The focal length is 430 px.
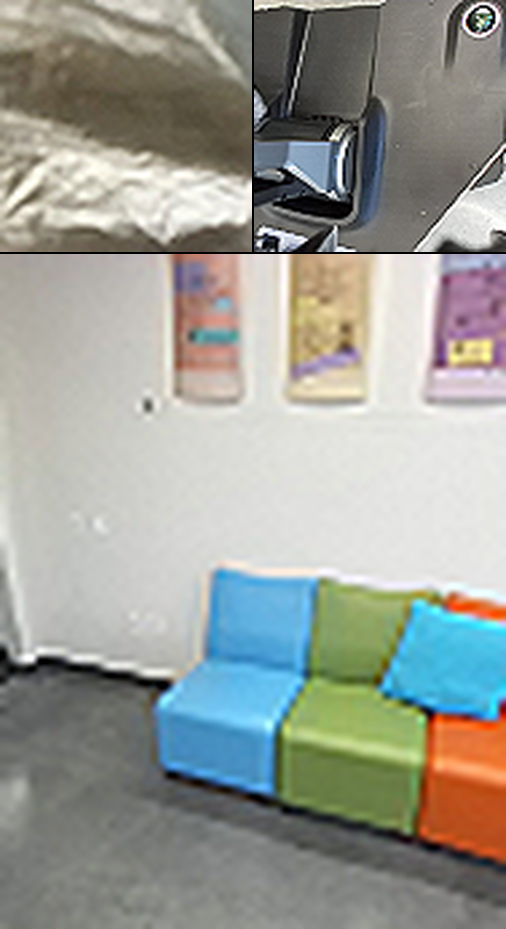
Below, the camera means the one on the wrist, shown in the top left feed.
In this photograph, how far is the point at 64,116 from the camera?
0.105m

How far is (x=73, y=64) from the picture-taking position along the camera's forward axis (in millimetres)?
106

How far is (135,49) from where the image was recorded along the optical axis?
0.354 ft

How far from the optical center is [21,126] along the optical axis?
0.101 m

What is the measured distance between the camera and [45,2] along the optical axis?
0.332 feet

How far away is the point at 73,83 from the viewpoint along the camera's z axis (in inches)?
4.19

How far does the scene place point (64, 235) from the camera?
0.100 metres

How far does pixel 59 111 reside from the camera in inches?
4.13

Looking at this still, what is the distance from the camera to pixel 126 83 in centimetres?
10.9
